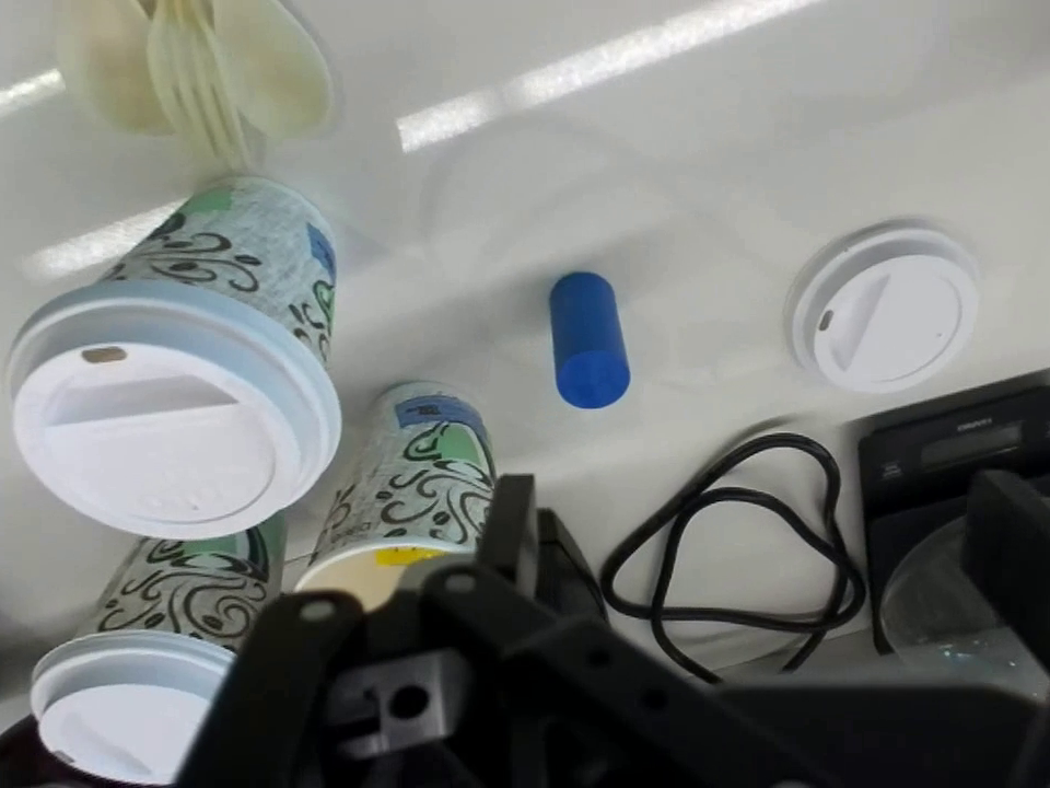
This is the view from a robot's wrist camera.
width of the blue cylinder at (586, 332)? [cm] 2.8 centimetres
